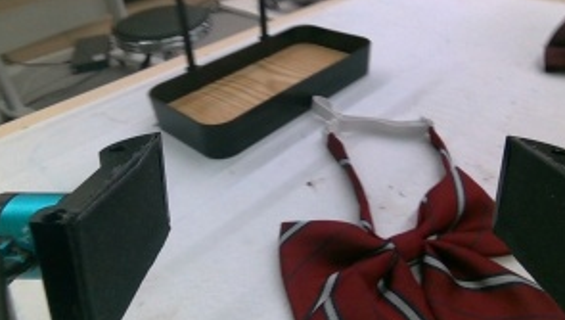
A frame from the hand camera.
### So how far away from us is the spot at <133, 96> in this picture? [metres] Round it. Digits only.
0.41

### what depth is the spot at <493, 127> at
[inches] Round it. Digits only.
12

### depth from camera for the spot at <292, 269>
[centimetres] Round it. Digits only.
22

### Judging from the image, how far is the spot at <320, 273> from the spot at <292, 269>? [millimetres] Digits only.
15

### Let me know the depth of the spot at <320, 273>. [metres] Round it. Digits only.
0.22

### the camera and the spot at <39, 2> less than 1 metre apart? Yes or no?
No.

